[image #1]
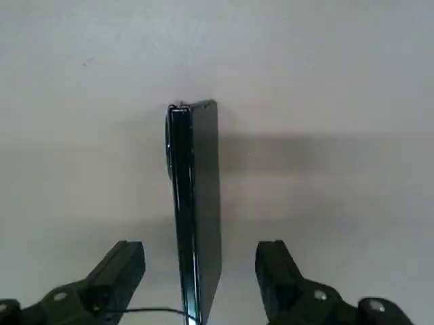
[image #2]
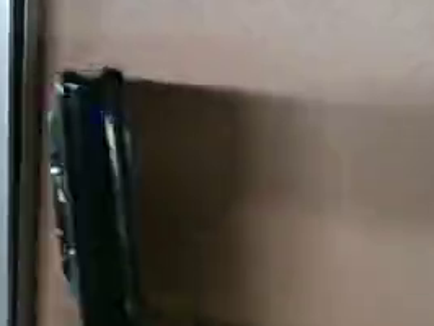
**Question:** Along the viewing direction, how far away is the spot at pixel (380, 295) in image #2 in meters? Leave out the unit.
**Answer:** 0.148

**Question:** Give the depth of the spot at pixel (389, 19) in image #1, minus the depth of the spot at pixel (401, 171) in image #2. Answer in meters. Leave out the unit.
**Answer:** 0.035

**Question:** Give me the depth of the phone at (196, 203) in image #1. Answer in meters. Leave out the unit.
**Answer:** 0.150

